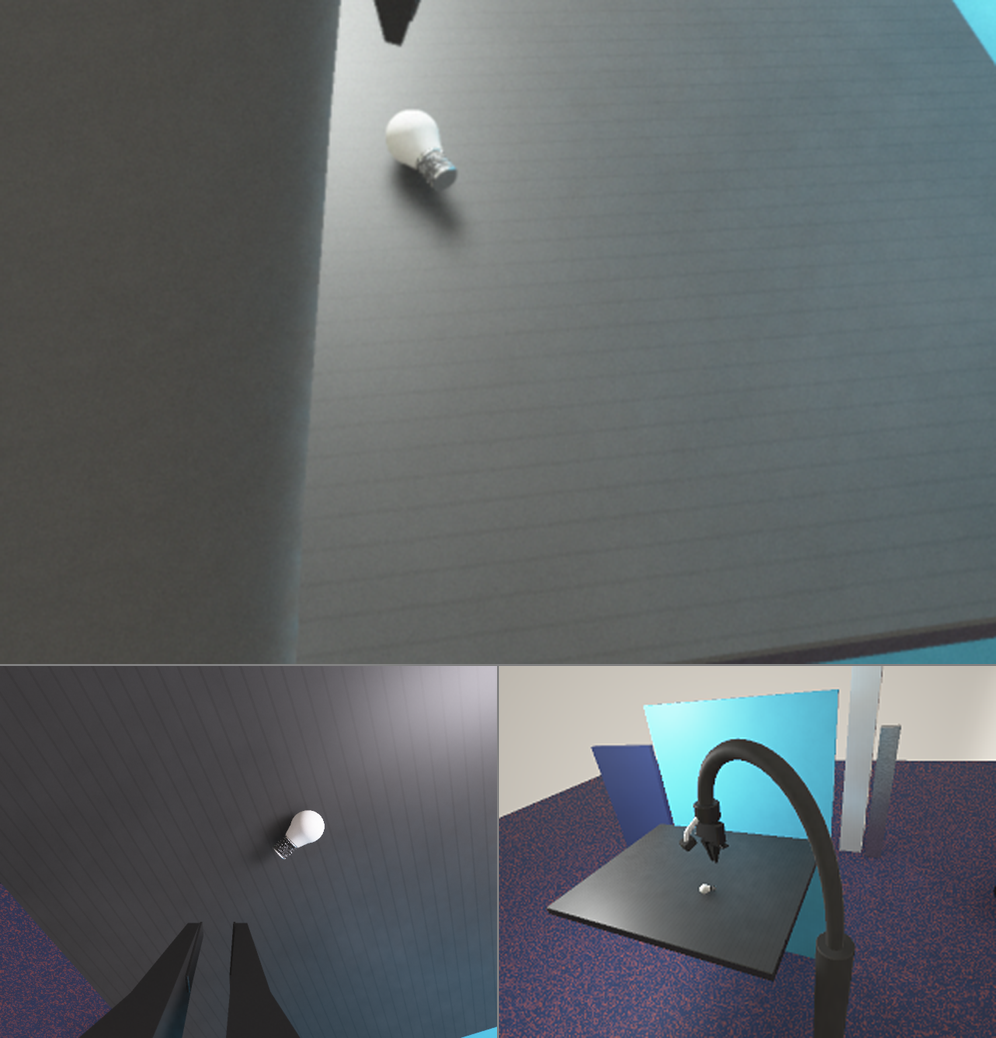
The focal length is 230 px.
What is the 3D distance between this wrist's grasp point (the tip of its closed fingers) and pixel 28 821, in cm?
23.2

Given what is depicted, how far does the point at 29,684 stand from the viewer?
0.582ft

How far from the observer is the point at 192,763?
0.202 m

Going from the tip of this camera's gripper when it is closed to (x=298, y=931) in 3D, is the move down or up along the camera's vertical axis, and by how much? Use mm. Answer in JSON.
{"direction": "down", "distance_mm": 62}

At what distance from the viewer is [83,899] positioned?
240 mm

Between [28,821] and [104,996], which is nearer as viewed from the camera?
[28,821]

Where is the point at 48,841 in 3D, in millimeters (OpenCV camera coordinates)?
(-188, -10, 218)

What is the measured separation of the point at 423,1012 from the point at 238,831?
36.4 centimetres

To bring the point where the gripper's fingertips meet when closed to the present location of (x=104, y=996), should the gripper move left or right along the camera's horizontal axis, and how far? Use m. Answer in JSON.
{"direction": "left", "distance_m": 0.165}

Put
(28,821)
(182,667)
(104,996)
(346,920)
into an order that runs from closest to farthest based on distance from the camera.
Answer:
(182,667) → (28,821) → (346,920) → (104,996)

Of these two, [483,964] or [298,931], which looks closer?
[298,931]

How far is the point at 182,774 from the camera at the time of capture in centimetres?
20.4

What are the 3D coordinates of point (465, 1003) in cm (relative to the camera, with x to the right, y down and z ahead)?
(30.1, 21.1, 32.1)

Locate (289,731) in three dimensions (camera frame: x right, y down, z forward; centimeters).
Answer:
(3.5, -10.2, 19.7)

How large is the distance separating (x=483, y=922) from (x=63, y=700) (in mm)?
480

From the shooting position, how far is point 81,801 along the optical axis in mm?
208

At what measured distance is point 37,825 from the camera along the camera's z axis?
8.37 inches

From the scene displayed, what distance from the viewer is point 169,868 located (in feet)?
0.764

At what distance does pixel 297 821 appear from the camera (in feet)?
0.659

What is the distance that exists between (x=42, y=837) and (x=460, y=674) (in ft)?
1.279

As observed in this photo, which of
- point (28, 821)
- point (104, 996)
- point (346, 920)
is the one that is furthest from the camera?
point (104, 996)

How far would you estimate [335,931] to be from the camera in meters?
0.269

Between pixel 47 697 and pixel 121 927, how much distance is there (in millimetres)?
217

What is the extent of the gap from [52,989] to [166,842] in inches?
68.61

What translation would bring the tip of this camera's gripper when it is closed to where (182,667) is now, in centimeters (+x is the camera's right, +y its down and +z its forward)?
(-4.0, -17.3, 8.9)

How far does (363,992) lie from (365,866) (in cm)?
18.1

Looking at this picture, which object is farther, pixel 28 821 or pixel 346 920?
pixel 346 920
